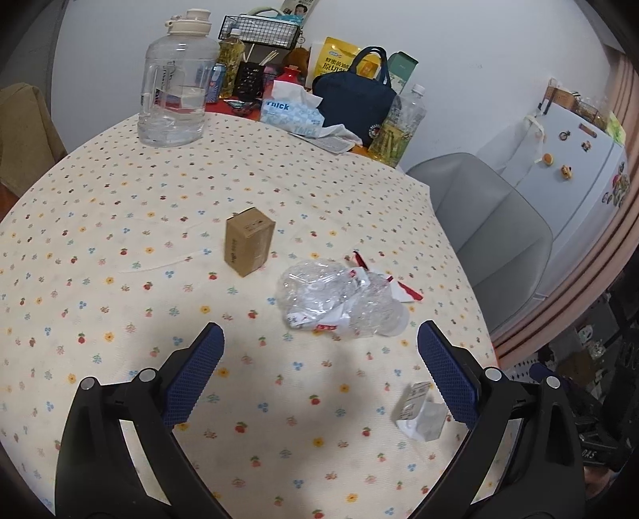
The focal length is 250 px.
Which direction, left or right, would a camera pan that heads toward the small white crumpled carton @ (419, 411)?
right
Is it true that the part of the small white crumpled carton @ (419, 411) is anywhere but the left half of the image?
yes
